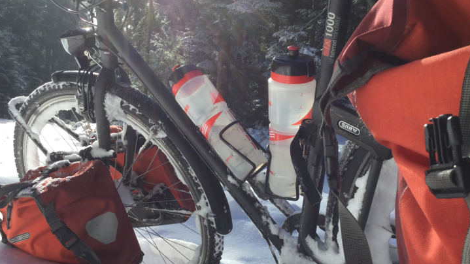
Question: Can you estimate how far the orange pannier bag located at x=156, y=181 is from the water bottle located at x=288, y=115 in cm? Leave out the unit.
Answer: 41.2

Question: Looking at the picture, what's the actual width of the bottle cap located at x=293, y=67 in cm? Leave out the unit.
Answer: 6.5

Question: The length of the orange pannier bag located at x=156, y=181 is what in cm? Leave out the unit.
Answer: 27.2

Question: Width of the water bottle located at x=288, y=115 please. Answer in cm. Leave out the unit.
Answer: 7.4

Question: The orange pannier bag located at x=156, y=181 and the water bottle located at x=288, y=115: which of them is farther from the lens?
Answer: orange pannier bag

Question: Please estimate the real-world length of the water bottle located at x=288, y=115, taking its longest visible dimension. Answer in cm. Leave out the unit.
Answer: 27.3

